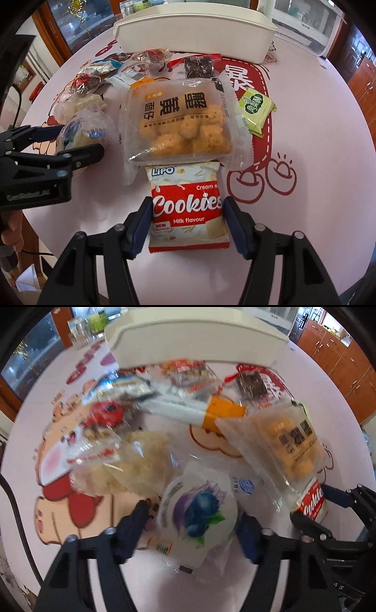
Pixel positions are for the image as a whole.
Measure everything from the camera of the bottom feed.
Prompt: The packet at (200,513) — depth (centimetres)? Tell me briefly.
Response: The camera is separated from the packet at (200,513) by 8.4 centimetres.

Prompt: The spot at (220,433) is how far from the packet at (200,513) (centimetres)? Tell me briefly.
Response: A string stretched from the packet at (200,513) to the spot at (220,433) would measure 9.5 centimetres.

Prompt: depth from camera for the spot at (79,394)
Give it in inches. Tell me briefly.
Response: From where the picture was taken, the spot at (79,394) is about 6.9 inches away.

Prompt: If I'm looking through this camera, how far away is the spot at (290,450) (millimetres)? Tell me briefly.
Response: From the lens, the spot at (290,450) is about 104 millimetres away.

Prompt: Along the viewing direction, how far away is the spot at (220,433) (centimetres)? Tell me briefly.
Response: In camera coordinates, the spot at (220,433) has a depth of 14.9 centimetres.

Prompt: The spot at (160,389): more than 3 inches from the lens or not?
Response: yes

